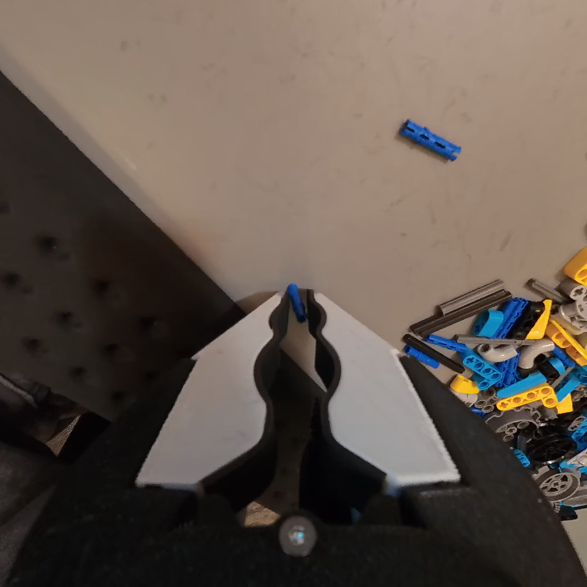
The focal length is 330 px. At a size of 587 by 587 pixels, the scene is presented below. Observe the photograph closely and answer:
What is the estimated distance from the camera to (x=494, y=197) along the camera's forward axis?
0.139 m

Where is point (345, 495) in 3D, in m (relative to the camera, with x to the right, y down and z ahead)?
(0.012, 0.046, 0.068)

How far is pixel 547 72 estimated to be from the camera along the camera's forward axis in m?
0.118

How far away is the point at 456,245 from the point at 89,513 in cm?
15.7

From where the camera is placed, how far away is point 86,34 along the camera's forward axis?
0.111 m

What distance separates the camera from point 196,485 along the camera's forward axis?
59 mm

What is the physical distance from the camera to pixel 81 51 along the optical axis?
11.3 centimetres

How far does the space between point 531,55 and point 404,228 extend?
0.217ft

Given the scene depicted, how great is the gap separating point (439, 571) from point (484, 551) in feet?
0.037

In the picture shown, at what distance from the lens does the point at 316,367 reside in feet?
0.354

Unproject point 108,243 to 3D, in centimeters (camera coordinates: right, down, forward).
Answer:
(-6.8, -1.7, 12.5)

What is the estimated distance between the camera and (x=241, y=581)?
0.042 metres

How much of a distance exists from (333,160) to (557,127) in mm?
84

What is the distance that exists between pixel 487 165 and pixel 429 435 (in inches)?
4.46

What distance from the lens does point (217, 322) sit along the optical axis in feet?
0.487

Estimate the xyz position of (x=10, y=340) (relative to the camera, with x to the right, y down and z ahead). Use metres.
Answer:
(-0.120, 0.022, 0.141)

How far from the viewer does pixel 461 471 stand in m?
0.060

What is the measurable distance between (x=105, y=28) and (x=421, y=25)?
0.319ft
